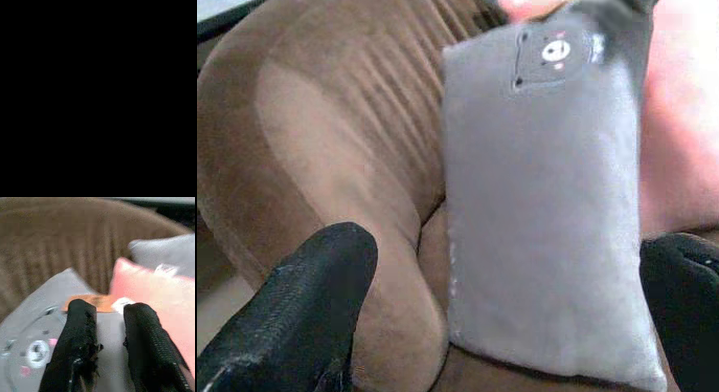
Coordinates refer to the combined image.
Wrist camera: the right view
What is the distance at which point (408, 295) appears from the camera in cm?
45.2

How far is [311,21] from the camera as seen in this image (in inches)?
22.97

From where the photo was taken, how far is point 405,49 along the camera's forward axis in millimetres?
661

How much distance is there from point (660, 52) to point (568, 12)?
0.146 metres

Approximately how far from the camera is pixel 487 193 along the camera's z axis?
48.9 cm

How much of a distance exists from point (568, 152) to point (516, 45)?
0.137m

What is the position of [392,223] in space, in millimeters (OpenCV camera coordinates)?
(-83, 36, 557)

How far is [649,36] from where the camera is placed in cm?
44.3

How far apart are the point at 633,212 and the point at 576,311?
11.7 centimetres

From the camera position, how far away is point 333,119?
1.787ft

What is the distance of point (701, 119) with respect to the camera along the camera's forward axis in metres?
0.523

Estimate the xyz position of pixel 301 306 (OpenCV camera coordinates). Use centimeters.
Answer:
(-2.4, 1.7, 6.7)

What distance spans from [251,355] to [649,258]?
84 mm

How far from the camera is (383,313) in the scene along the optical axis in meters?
0.413

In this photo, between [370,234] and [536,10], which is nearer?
[370,234]

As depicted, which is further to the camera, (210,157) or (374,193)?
(374,193)

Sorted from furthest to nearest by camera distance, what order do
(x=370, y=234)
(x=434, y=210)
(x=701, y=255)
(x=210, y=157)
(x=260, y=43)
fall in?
(x=434, y=210) > (x=260, y=43) > (x=210, y=157) > (x=370, y=234) > (x=701, y=255)
